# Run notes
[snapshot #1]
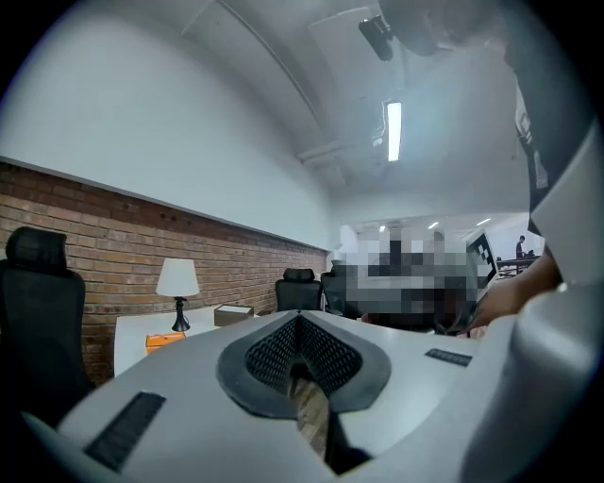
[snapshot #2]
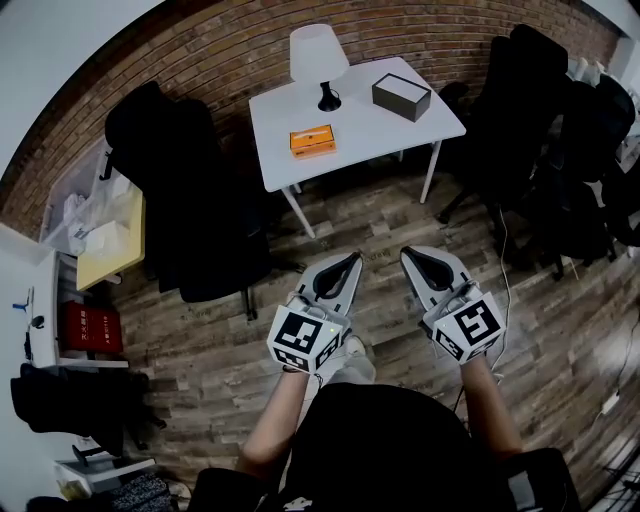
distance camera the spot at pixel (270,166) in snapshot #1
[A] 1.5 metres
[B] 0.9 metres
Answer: A
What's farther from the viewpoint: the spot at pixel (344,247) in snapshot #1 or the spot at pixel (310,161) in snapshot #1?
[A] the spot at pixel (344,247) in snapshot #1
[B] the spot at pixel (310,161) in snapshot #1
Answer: A
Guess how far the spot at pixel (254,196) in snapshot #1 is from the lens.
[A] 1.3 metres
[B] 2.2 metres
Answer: A
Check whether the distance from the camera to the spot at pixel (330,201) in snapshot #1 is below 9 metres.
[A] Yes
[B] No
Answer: A
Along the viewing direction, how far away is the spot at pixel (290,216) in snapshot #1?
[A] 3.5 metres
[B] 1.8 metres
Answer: B
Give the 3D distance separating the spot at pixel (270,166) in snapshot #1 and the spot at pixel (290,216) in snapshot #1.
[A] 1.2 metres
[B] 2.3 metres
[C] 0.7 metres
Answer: C
